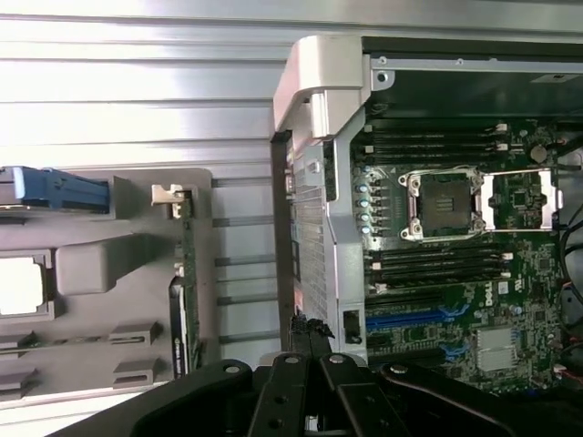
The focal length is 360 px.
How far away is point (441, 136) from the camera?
374 mm

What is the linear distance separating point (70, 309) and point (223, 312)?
0.143 metres

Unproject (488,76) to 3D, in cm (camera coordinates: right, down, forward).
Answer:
(13.1, -9.7, 23.5)

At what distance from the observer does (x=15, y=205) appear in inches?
7.60

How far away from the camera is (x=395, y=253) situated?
14.56 inches

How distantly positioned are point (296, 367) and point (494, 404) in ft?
0.166

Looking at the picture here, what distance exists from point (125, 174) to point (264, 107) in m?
0.151

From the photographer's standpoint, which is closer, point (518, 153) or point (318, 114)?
point (318, 114)

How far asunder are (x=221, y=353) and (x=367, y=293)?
0.528 feet

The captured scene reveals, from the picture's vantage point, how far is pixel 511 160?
0.389 metres

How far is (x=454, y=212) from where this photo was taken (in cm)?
37.8

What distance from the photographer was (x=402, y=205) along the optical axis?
0.371 m

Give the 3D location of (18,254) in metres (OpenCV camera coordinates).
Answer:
(-0.244, 0.028, 0.317)

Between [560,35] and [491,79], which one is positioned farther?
[560,35]

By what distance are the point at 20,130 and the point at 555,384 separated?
2.042ft

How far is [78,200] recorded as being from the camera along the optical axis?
0.823ft

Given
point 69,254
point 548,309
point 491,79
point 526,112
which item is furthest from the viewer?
point 548,309

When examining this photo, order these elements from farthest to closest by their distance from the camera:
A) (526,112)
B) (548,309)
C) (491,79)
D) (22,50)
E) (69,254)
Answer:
1. (548,309)
2. (526,112)
3. (22,50)
4. (491,79)
5. (69,254)

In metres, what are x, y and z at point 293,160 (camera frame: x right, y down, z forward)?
(0.003, -0.056, 0.322)

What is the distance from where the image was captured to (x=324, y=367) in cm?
10.6

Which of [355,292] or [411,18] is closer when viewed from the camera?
[355,292]

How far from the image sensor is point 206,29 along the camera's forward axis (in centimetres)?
35.3

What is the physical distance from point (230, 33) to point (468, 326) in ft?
1.297
